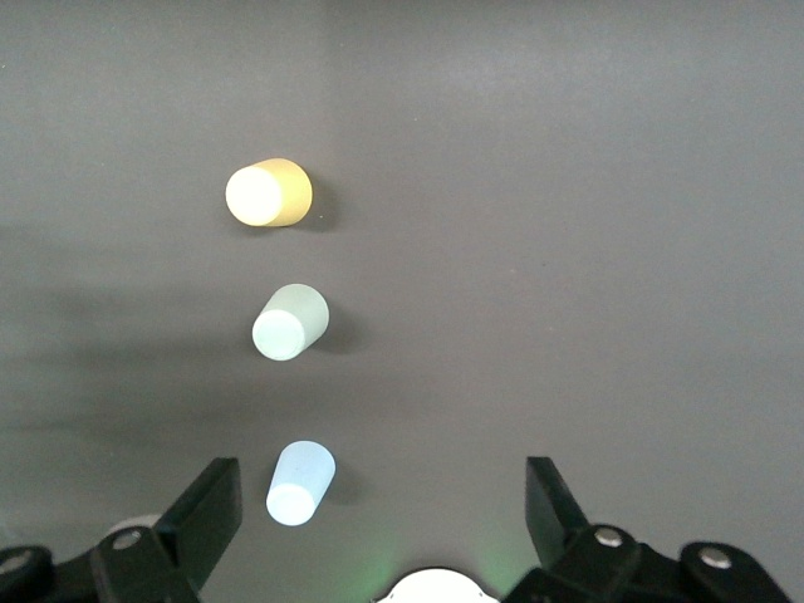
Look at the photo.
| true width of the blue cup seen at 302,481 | 67 millimetres. |
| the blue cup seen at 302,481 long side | 104 millimetres. |
